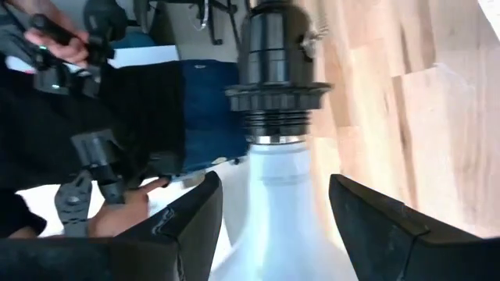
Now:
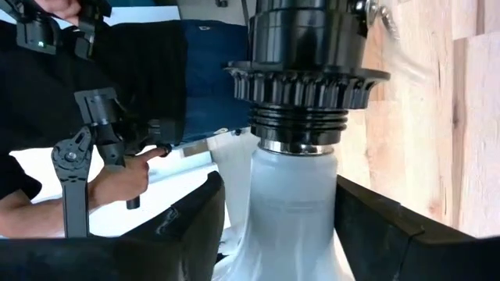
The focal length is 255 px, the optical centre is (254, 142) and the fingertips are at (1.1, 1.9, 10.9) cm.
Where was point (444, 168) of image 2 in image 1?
[402, 182]
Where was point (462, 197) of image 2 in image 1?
[419, 206]
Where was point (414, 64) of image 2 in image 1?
[368, 97]
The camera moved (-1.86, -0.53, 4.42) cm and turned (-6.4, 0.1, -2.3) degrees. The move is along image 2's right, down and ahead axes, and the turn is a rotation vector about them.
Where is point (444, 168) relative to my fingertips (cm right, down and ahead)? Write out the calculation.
In image 1: (402, 182)
Lens distortion: small
Corrected for the turn = (402, 182) rotated by (6.4, -0.1, 2.3) degrees = (398, 159)
Parallax in x = 398 - 444 = -46 px
Pixels from centre = 398 - 254 = 144 px
Depth = (focal length · move right - pixels from centre · move ahead) / parallax = (255 · (-1.86) - 144 · 4.42) / (-46) = (-474.3 - 636.48) / (-46) = -1110.78 / (-46) = 24.1 cm
Right of the camera ≈ 18.2 cm
Down from the camera ≈ 2.6 cm
Offset = (right, down, depth) - fingertips = (18.2, 2.6, 24.1) - (1.1, 1.9, 10.9) = (17.1, 0.7, 13.2) cm
Between the fingers? no
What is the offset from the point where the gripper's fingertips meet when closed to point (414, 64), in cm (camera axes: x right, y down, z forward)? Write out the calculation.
In image 1: (368, 97)
Lens distortion: small
Corrected for the turn = (368, 97) rotated by (6.4, -0.1, 2.3) degrees = (373, 72)
Parallax in x = 373 - 414 = -41 px
Pixels from centre = 373 - 254 = 119 px
Depth = (focal length · move right - pixels from centre · move ahead) / parallax = (255 · (-1.86) - 119 · 4.42) / (-41) = (-474.3 - 525.98) / (-41) = -1000.28 / (-41) = 24.4 cm
Right of the camera ≈ 15.5 cm
Down from the camera ≈ -7.5 cm
Offset = (right, down, depth) - fingertips = (15.5, -7.5, 24.4) - (1.1, 1.9, 10.9) = (14.4, -9.4, 13.5) cm
Between the fingers? no
